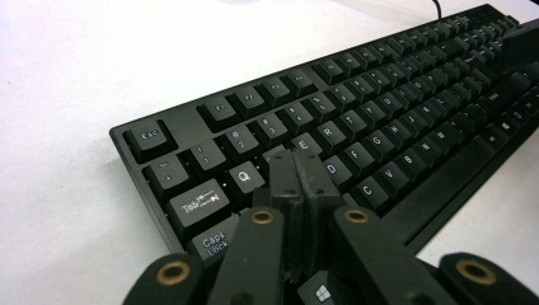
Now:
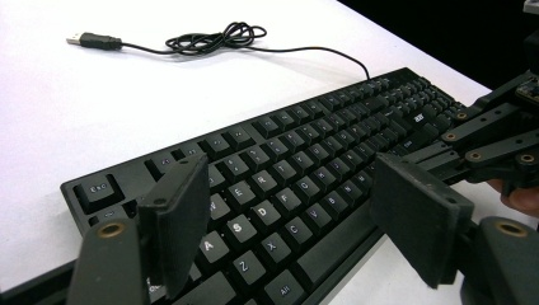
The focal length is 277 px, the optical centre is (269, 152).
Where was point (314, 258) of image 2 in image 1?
[392, 225]
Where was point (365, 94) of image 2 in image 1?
[440, 36]
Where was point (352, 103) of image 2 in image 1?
[425, 46]
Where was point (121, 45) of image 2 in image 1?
out of view
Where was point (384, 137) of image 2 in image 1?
[465, 88]
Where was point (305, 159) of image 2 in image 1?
[376, 110]
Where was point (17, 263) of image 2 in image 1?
[73, 211]
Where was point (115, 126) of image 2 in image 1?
[159, 67]
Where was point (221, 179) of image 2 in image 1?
[283, 130]
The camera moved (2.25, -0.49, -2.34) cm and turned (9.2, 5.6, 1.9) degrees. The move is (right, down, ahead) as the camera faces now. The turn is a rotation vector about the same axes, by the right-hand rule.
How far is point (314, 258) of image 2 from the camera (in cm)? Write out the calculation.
In image 1: (392, 225)
Lens distortion: small
With the camera's turn undone = (392, 225) rotated by (-9.2, -5.6, -1.9) degrees = (370, 267)
Parallax in x = 370 - 314 = 56 px
Pixels from centre = 370 - 269 = 101 px
Depth = (focal length * move right - pixels from centre * move ahead) / parallax = (277 * 2.25 - 101 * (-2.34)) / 56 = (623.25 - (-236.34)) / 56 = 859.59 / 56 = 15.3 cm
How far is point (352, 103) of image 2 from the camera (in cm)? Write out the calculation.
In image 1: (425, 46)
Lens distortion: small
With the camera's turn undone = (425, 46) rotated by (-9.2, -5.6, -1.9) degrees = (382, 94)
Parallax in x = 382 - 352 = 30 px
Pixels from centre = 382 - 269 = 113 px
Depth = (focal length * move right - pixels from centre * move ahead) / parallax = (277 * 2.25 - 113 * (-2.34)) / 30 = (623.25 - (-264.42)) / 30 = 887.67 / 30 = 29.6 cm
